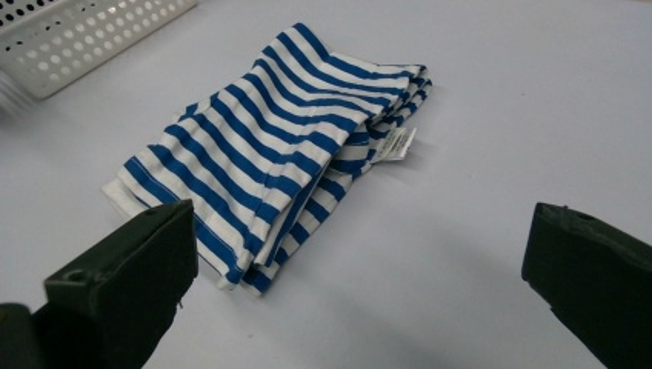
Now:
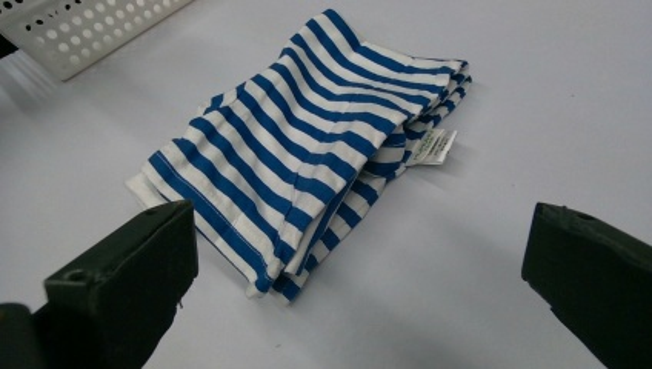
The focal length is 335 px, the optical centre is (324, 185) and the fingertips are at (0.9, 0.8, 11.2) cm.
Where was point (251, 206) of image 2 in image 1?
[223, 205]
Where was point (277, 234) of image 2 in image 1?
[247, 229]
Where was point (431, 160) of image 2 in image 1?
[393, 156]
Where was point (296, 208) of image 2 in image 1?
[265, 203]
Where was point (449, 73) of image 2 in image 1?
[408, 76]
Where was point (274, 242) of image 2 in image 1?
[244, 236]
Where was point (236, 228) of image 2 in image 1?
[208, 226]
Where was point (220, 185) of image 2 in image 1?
[194, 186]
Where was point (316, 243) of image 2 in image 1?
[284, 236]
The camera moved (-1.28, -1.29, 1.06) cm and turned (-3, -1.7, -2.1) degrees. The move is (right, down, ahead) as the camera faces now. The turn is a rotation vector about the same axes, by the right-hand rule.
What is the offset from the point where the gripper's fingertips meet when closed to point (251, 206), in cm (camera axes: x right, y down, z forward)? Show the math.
In image 1: (223, 205)
Lens distortion: small
Without the rotation = (223, 205) rotated by (3, 1.7, 2.1) degrees = (234, 184)
Shift in y = 184 - 206 = -22 px
Pixels from centre = 184 - 185 = -1 px
Depth = (focal length · move down - pixels from centre · move ahead) / shift = (335 · (-1.29) - (-1) · 1.06) / (-22) = (-432.15 - (-1.06)) / (-22) = -431.09 / (-22) = 19.6 cm
Right of the camera = (x - centre x) · depth / focal length = (251 - 324) · 19.6 / 335 = -4.3 cm
Down from the camera = (y - centre y) · depth / focal length = (206 - 185) · 19.6 / 335 = 1.2 cm
Offset = (right, down, depth) - fingertips = (-4.3, 1.2, 19.6) - (0.9, 0.8, 11.2) = (-5.2, 0.4, 8.4) cm
If I closed now, would that point be between the fingertips? no
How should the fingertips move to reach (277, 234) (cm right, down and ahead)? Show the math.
In image 1: (247, 229)
Lens distortion: small
Without the rotation = (247, 229) rotated by (3, 1.7, 2.1) degrees = (257, 208)
Shift in y = 208 - 234 = -26 px
Pixels from centre = 208 - 185 = 23 px
Depth = (focal length · move down - pixels from centre · move ahead) / shift = (335 · (-1.29) - 23 · 1.06) / (-26) = (-432.15 - 24.38) / (-26) = -456.53 / (-26) = 17.6 cm
Right of the camera = (x - centre x) · depth / focal length = (277 - 324) · 17.6 / 335 = -2.5 cm
Down from the camera = (y - centre y) · depth / focal length = (234 - 185) · 17.6 / 335 = 2.6 cm
Offset = (right, down, depth) - fingertips = (-2.5, 2.6, 17.6) - (0.9, 0.8, 11.2) = (-3.4, 1.8, 6.4) cm
If I closed now, would that point be between the fingertips? no
